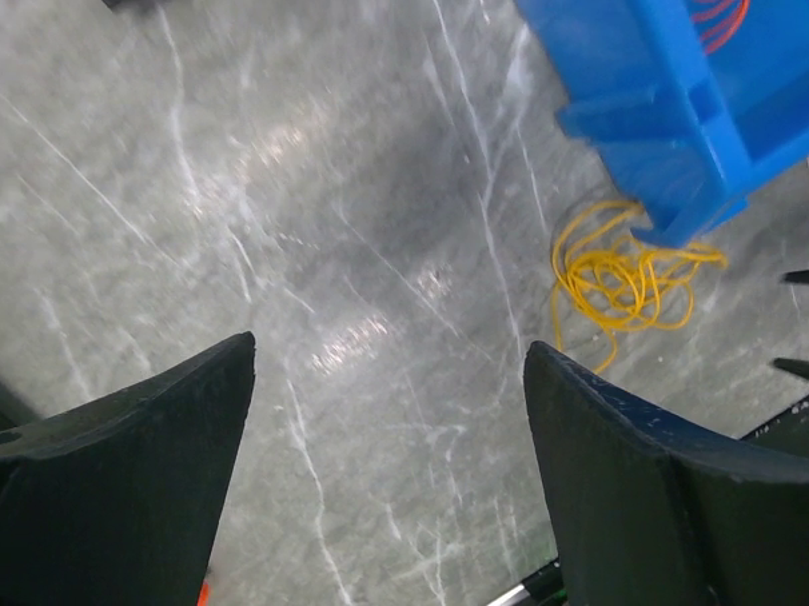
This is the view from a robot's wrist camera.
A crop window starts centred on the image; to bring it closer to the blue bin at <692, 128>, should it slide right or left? Right
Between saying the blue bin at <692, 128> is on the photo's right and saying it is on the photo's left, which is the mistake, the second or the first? The second
